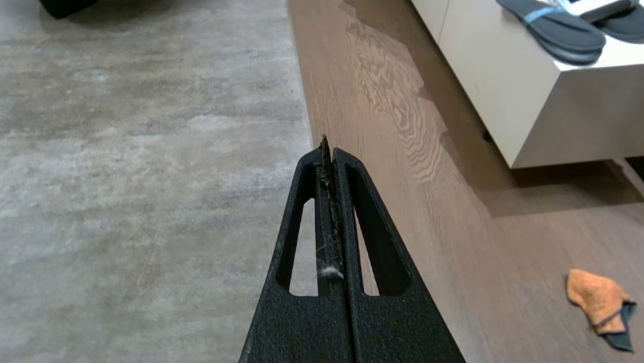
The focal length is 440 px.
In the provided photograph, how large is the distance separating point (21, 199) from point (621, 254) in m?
1.559

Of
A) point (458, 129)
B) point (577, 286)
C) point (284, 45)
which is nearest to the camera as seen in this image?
point (577, 286)

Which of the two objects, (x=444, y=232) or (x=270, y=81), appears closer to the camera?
(x=444, y=232)

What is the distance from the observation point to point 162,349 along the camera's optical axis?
34.96 inches

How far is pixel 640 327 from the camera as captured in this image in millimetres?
963

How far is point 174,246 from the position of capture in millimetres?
1049

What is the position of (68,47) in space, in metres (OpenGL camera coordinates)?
(-0.990, 0.523, -1.609)

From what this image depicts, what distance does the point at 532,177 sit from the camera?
124.3 cm

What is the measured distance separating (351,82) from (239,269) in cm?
80.0

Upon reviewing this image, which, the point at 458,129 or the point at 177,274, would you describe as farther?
the point at 458,129

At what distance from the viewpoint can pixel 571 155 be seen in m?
1.114

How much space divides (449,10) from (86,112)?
121.3 cm

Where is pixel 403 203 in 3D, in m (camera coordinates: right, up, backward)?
(0.213, -0.061, -1.164)

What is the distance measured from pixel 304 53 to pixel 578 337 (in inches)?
48.00

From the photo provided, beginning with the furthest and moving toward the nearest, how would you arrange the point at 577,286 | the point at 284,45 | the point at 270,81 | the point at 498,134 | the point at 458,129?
the point at 284,45, the point at 270,81, the point at 458,129, the point at 498,134, the point at 577,286

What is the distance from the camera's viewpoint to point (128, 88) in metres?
1.449

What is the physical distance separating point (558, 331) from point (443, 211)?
0.367 meters

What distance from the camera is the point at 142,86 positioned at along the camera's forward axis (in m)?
1.462

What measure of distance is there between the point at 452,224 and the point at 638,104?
0.487 metres

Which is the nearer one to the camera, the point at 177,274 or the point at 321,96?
the point at 177,274

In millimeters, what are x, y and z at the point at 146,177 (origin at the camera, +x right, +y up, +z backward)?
(-500, 11, -1192)

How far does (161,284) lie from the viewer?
0.982 meters

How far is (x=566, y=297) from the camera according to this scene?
1003 mm
